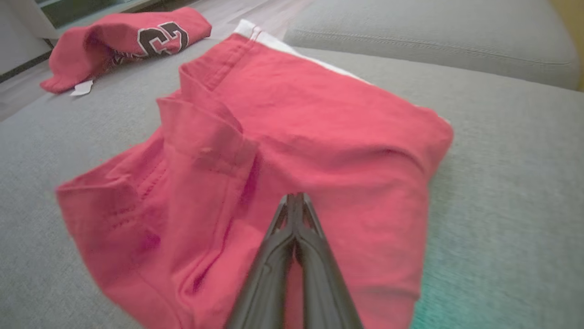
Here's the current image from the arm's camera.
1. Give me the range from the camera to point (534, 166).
Its depth is about 14.0 centimeters.
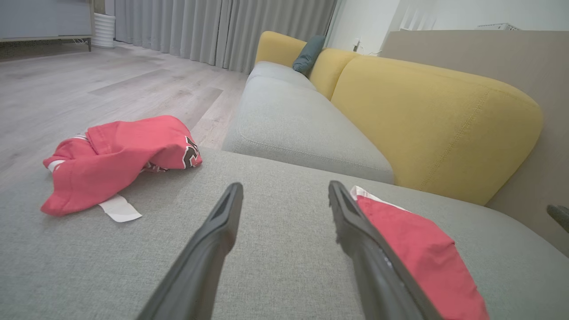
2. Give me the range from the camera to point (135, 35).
Its depth is about 316.7 centimeters.
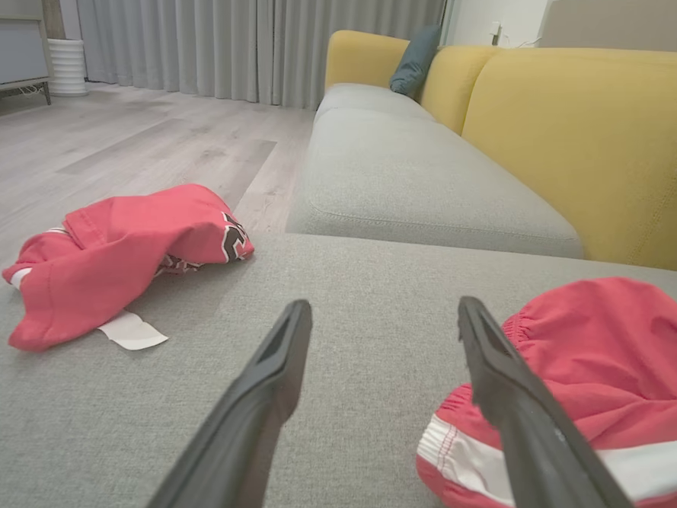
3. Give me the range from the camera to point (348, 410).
Its depth is about 22.9 centimeters.
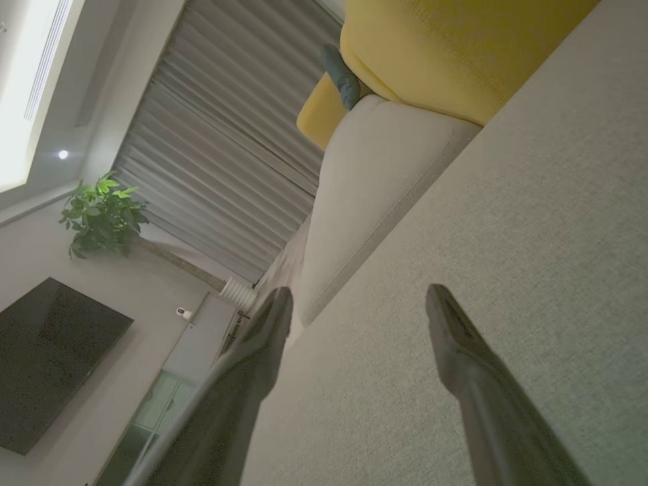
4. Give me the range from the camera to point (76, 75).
Its depth is about 313.5 centimeters.
